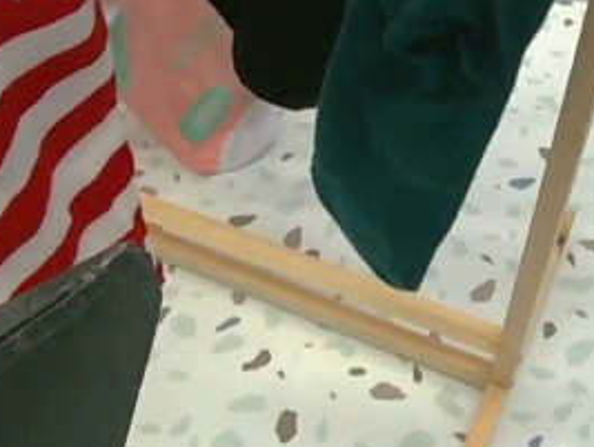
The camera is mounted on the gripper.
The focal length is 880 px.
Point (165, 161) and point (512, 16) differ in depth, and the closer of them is point (512, 16).
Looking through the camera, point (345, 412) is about 521 mm away.
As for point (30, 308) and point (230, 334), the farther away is point (230, 334).
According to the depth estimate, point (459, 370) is 522 mm from the camera.
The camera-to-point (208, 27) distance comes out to 580 mm.
